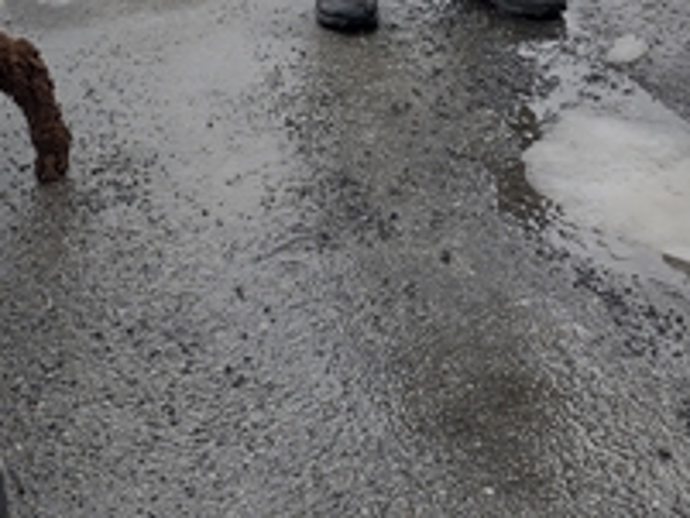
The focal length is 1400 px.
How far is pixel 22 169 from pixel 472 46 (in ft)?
5.73

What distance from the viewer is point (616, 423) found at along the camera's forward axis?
333 cm

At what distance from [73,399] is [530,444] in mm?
1071

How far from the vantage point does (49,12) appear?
5294 mm

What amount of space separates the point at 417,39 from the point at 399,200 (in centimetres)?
118

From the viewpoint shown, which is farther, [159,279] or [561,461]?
[159,279]

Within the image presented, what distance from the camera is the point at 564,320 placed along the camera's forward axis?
3.68 metres

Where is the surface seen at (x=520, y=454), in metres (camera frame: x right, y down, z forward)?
(0.38, 0.44, 3.23)

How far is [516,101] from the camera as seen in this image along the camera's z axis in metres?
4.75

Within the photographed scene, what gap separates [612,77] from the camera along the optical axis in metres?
4.93

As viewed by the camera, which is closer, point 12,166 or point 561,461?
point 561,461

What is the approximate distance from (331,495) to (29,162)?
1.80 meters

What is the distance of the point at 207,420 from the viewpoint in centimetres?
328

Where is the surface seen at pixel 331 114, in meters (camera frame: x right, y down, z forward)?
(-0.05, -0.48, 4.64)

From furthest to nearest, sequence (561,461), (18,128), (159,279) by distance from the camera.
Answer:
1. (18,128)
2. (159,279)
3. (561,461)

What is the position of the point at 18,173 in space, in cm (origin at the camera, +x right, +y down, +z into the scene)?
(-102, -27, 429)

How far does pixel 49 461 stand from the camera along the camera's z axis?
313cm

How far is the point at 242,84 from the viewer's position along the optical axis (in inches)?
191

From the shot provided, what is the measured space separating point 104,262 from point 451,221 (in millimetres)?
1005

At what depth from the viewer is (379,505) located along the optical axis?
3.05 m

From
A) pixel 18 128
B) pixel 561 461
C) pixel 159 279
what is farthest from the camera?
pixel 18 128

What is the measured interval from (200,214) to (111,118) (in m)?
0.73
